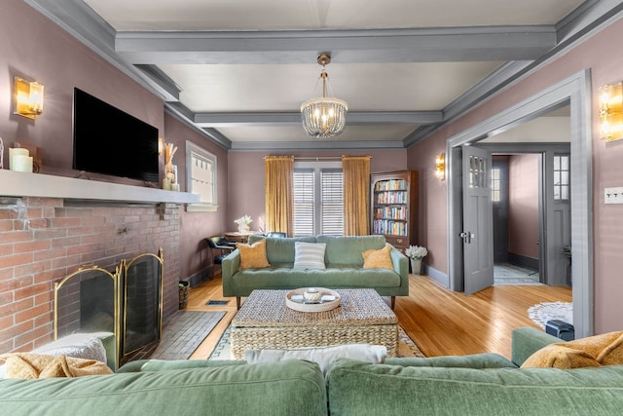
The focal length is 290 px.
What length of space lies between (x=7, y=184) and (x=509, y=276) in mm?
6569

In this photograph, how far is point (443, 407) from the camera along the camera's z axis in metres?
0.70

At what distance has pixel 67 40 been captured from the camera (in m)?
2.10

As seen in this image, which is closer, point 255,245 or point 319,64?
point 319,64

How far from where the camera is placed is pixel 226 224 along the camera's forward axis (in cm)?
620

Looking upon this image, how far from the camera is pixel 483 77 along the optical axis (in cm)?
323

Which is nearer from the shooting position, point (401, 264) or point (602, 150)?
point (602, 150)

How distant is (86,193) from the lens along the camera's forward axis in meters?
2.00

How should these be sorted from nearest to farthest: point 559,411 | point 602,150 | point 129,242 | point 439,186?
point 559,411 → point 602,150 → point 129,242 → point 439,186

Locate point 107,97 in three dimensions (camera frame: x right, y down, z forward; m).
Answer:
(-1.80, -0.97, 2.52)

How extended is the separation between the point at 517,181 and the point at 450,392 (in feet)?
22.5

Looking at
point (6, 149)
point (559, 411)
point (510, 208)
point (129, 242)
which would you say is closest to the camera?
point (559, 411)

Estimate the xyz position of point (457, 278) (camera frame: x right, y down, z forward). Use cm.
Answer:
(218, 105, 427)

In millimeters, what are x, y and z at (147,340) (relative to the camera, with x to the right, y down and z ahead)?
(-1519, 1226, 2641)

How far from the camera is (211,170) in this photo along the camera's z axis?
18.3 ft

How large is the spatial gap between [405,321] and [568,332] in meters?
1.38

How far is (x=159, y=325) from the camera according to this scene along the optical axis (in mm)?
2766

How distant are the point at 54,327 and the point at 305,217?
482 cm

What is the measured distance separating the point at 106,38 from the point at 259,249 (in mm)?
2632

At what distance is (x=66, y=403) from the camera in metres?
0.67

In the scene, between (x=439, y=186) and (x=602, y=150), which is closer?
(x=602, y=150)

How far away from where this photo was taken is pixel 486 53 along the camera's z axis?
95.9 inches

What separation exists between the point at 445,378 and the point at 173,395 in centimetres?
70
